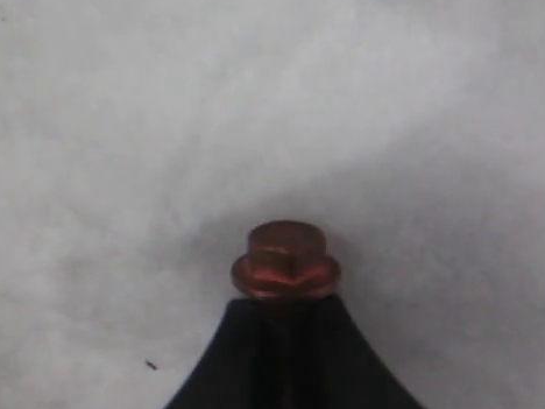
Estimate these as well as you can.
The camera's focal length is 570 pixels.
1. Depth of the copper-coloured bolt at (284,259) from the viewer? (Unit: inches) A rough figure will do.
4
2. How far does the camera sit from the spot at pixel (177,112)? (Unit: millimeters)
104
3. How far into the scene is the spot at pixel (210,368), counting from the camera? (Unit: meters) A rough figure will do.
0.09
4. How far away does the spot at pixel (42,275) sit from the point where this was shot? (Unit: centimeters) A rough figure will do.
11
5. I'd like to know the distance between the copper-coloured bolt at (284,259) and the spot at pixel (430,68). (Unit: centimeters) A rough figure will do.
4
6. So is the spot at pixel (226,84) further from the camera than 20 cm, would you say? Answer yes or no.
No.
